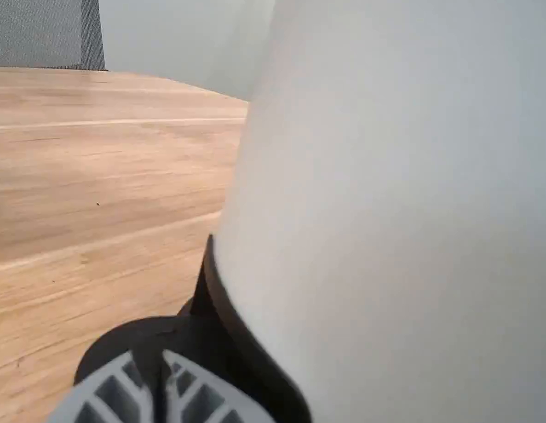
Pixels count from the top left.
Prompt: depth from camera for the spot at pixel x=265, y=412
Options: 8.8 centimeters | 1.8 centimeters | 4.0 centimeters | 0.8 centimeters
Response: 8.8 centimeters

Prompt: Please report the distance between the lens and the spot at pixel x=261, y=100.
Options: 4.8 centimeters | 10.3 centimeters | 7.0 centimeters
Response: 10.3 centimeters

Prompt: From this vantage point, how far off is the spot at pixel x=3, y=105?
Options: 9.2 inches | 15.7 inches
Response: 15.7 inches

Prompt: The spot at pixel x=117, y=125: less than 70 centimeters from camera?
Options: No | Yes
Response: Yes

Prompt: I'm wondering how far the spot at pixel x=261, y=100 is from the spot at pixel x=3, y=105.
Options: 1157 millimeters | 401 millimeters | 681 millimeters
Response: 401 millimeters

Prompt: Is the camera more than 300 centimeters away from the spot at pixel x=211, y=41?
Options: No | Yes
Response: No

